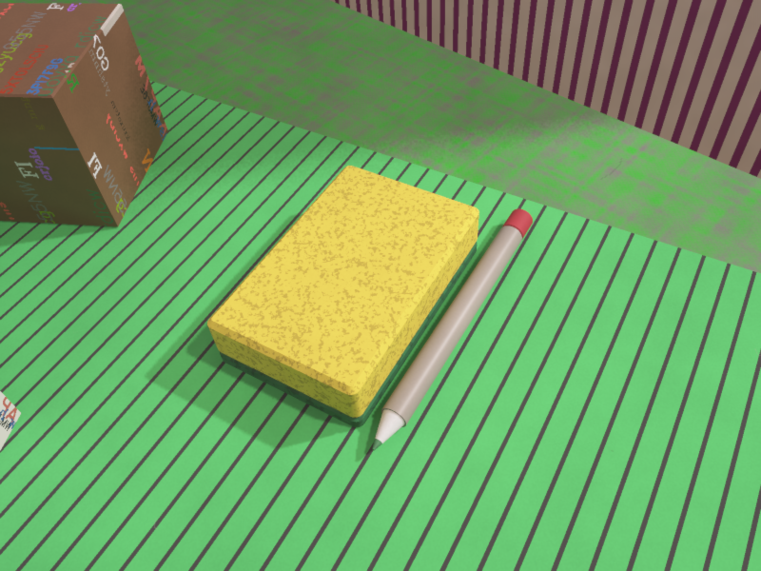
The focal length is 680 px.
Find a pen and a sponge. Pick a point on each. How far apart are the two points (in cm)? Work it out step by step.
Pen: at (451, 327), depth: about 24.9 cm
Sponge: at (347, 292), depth: about 24.3 cm
Offset in the image plane: about 4.0 cm
Depth offset = 24.9 - 24.3 = 0.6 cm
Distance = sqrt(offset in the image plane^2 + depth offset^2) = sqrt(4.0^2 + 0.6^2) = 4.0 cm
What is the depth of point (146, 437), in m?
0.238
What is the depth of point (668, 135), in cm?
64.3
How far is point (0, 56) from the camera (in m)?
0.275
